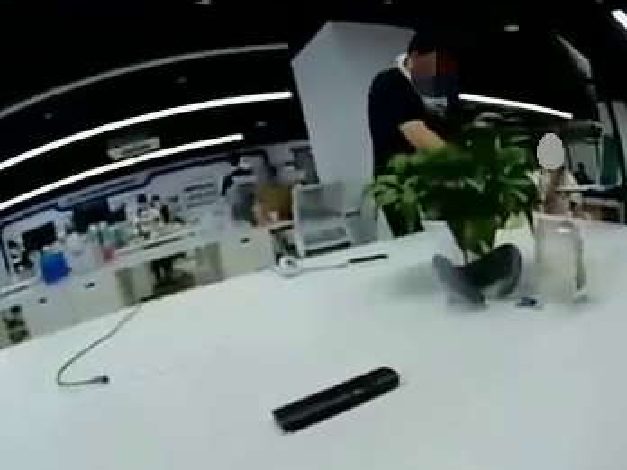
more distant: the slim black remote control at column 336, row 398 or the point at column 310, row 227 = point at column 310, row 227
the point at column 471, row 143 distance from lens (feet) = 2.3
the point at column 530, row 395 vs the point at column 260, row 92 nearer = point at column 530, row 395
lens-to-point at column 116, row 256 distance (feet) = 10.6
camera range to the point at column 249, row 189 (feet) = 11.4
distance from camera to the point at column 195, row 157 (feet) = 17.2
